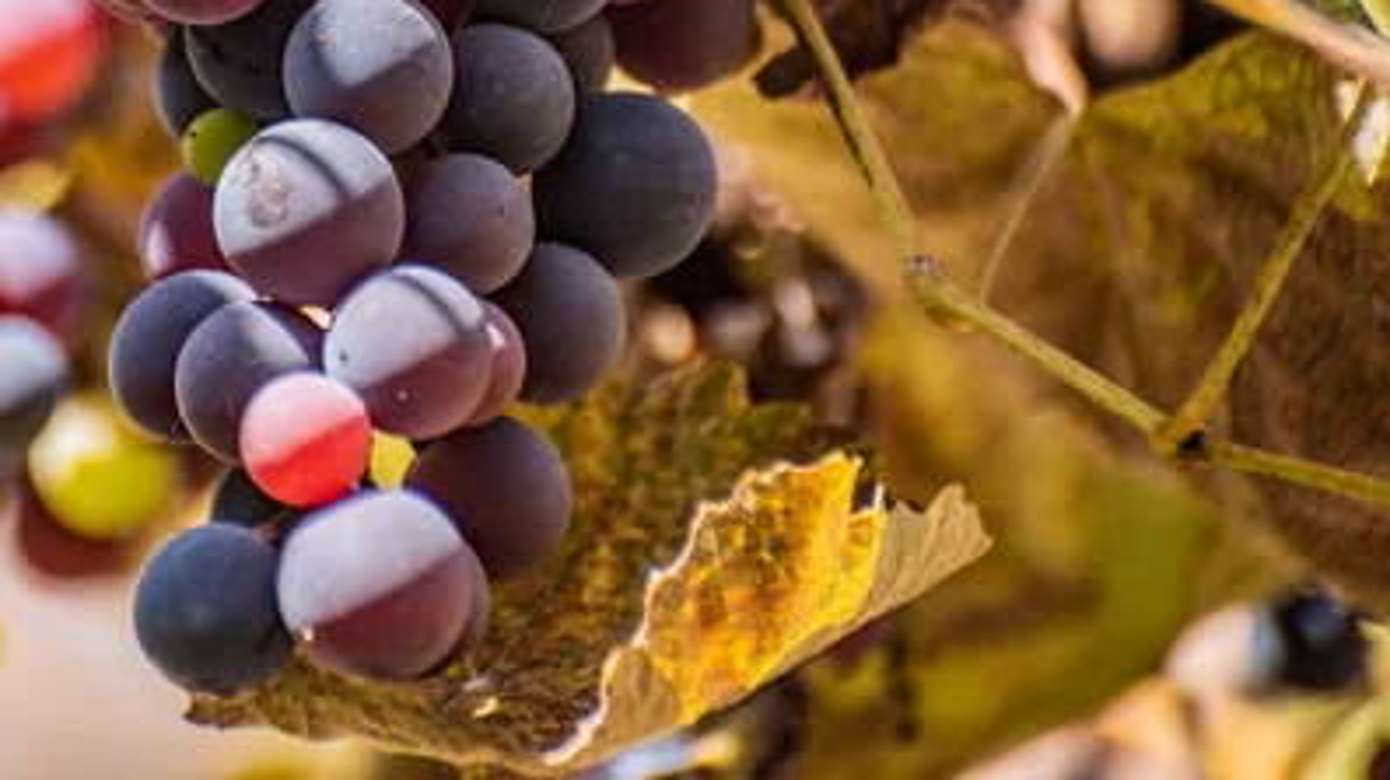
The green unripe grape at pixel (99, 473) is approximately 12 mm in width.
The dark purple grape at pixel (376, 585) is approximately 15 mm in width.
